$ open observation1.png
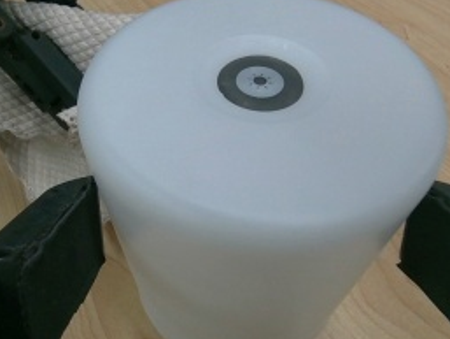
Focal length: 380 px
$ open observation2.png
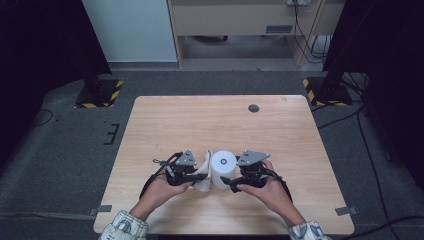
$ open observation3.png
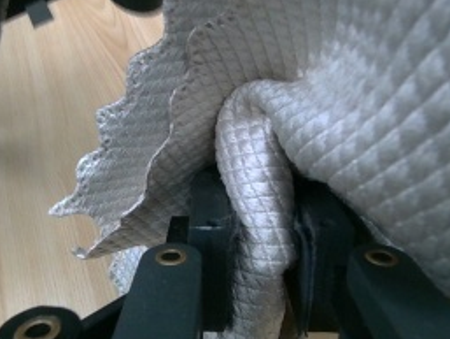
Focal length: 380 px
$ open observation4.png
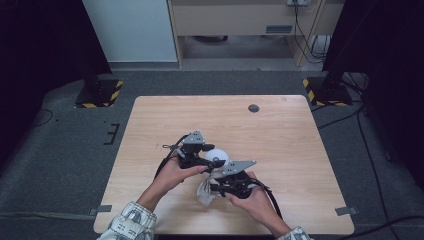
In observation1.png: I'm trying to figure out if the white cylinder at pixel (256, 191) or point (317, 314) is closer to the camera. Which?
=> the white cylinder at pixel (256, 191)
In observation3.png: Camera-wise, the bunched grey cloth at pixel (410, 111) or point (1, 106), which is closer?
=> the bunched grey cloth at pixel (410, 111)
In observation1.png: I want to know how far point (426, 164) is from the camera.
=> roughly 0.07 meters
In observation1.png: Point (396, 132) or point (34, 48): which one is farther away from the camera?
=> point (34, 48)
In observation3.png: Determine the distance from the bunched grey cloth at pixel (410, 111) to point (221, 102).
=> roughly 0.04 meters
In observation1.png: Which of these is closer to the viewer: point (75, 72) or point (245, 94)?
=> point (245, 94)
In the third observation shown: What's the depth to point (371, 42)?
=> roughly 0.07 meters
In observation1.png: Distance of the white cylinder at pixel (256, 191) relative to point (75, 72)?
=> roughly 0.10 meters
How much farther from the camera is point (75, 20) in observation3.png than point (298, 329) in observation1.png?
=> 0.23 meters
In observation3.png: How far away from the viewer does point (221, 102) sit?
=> roughly 0.09 meters
